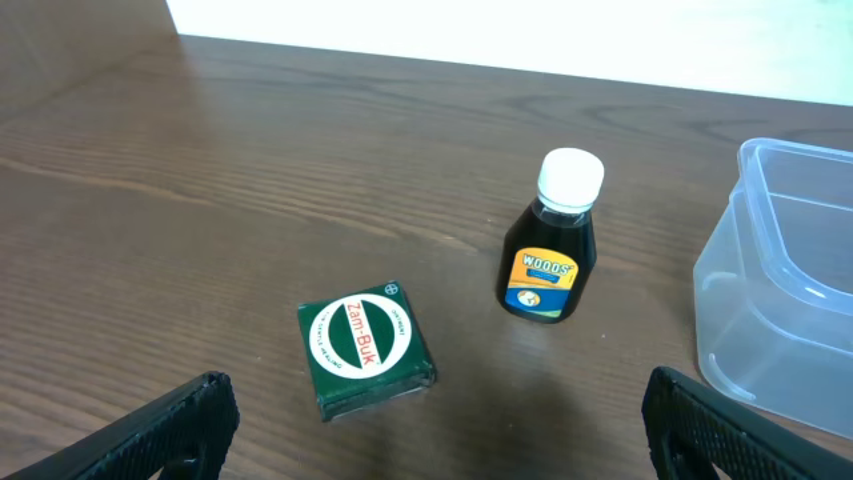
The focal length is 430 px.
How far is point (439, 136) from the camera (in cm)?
44.6
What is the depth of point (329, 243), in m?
0.331
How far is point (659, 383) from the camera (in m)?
0.096
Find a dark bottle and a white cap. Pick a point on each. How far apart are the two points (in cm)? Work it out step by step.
Dark bottle: at (549, 242), depth ≈ 23.6 cm
White cap: at (573, 168), depth ≈ 21.5 cm
Gap across the image ≈ 3.7 cm
Depth gap = 23.6 - 21.5 = 2.1 cm
Total distance = √(gap across the image² + depth gap²) = √(3.7² + 2.1²) = 4.3 cm
